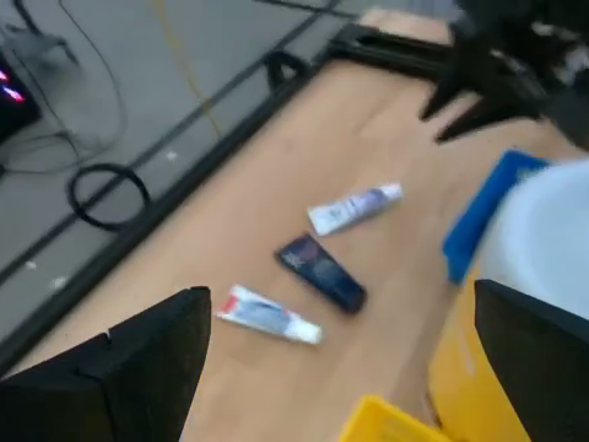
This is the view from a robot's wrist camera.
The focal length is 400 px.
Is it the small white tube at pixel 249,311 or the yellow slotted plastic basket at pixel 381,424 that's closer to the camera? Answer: The yellow slotted plastic basket.
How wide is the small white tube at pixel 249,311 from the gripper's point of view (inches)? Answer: Roughly 1.1 in.
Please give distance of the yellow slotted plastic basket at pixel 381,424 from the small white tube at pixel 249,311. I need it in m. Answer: Roughly 0.150 m.
